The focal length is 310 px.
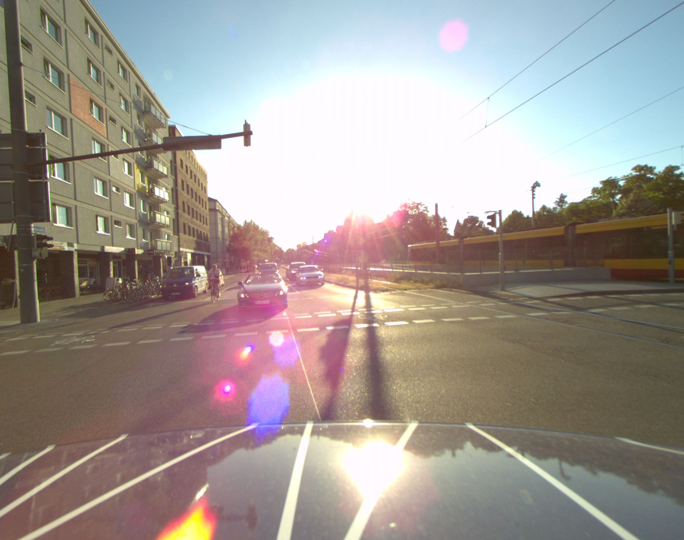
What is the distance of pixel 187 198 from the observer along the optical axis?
4359 centimetres

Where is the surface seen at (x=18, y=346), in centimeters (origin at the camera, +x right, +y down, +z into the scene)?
(-847, 199, 722)

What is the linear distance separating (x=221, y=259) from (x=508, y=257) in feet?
219

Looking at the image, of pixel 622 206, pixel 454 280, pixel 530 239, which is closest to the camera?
pixel 454 280

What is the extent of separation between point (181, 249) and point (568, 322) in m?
41.8

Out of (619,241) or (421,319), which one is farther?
(619,241)

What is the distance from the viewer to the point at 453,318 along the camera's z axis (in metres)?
8.81

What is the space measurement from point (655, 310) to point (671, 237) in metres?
8.81

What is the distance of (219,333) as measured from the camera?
25.2ft

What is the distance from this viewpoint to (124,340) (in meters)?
7.30

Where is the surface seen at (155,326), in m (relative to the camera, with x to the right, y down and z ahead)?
(-5.87, 1.78, 9.09)

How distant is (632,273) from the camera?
17680 millimetres

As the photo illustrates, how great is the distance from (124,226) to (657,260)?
34.6m

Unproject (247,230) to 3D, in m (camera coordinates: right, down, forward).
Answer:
(-22.88, -9.44, 71.48)

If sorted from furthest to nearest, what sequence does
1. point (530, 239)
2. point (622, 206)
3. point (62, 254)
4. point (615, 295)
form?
point (622, 206) → point (530, 239) → point (62, 254) → point (615, 295)

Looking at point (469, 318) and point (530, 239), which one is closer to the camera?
point (469, 318)

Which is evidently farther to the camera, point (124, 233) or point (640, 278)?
point (124, 233)

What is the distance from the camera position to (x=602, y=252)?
17841 millimetres

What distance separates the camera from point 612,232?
18436mm

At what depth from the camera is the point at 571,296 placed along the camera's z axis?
11727 mm

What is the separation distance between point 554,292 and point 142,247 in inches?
1222

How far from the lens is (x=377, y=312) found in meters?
10.4

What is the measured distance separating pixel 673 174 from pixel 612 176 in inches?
1188
